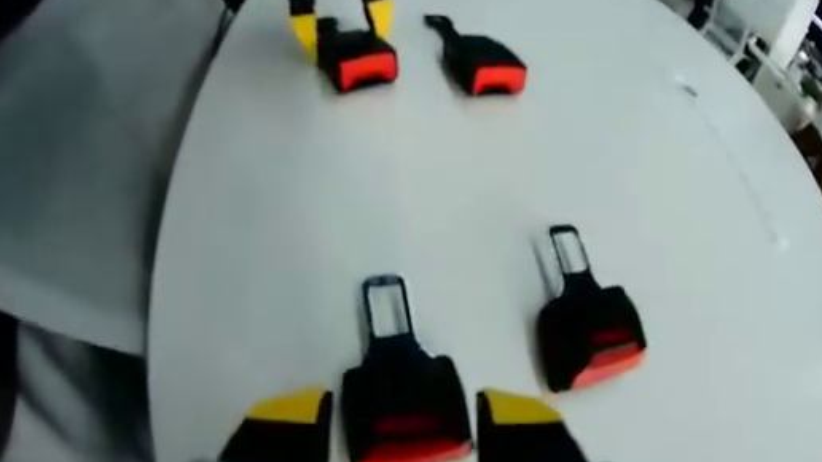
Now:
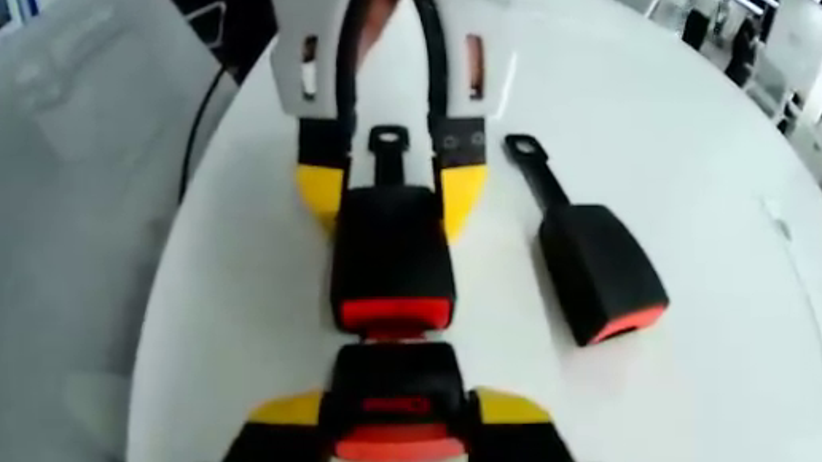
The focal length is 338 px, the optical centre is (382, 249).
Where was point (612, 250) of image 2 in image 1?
[483, 47]
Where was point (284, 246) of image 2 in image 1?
[287, 75]
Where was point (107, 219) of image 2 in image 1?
[163, 80]
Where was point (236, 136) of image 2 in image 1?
[244, 37]
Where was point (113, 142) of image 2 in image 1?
[164, 38]
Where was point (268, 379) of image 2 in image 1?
[282, 127]
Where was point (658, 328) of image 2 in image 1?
[539, 101]
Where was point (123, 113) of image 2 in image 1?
[168, 23]
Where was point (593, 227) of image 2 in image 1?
[472, 40]
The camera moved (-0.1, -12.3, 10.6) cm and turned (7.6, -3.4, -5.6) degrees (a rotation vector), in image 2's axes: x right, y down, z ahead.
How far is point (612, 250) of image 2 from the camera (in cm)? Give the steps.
In image 1: (483, 47)
Lens distortion: too large to triangulate
Estimated depth ≈ 13.4 cm
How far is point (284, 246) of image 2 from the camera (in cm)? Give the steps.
In image 1: (287, 75)
Lens distortion: too large to triangulate
Estimated depth ≈ 17.8 cm
